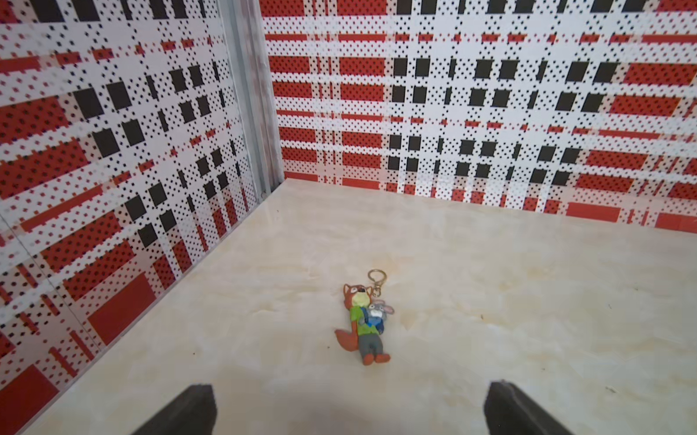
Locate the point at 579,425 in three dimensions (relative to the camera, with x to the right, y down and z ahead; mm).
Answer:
(162, 137, 201)

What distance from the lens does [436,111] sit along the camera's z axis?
0.448 m

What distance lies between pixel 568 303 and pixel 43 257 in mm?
483

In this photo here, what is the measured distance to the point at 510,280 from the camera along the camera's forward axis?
0.319 metres

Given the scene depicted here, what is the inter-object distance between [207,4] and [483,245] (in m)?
0.452

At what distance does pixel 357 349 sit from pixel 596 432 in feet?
0.568

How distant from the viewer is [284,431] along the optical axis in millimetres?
200

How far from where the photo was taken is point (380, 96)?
0.457 metres

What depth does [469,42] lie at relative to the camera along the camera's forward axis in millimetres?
393

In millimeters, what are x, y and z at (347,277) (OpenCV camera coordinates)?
(0, 63, 324)

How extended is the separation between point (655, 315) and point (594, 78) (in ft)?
0.882

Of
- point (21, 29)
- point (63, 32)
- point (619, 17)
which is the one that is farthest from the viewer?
point (619, 17)

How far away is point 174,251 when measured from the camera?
1.263 ft

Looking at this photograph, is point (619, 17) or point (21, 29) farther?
point (619, 17)

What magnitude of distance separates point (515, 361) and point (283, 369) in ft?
0.628

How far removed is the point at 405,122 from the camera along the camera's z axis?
18.40 inches

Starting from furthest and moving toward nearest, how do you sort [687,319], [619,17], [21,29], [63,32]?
[619,17], [687,319], [63,32], [21,29]

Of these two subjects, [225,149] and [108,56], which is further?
[225,149]

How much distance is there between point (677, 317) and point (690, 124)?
0.813ft

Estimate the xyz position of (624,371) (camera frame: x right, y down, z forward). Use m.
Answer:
(0.222, 0.117, 0.233)

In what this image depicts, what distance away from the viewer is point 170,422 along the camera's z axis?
75mm

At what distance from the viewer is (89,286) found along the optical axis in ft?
0.945

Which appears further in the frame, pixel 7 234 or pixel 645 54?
pixel 645 54
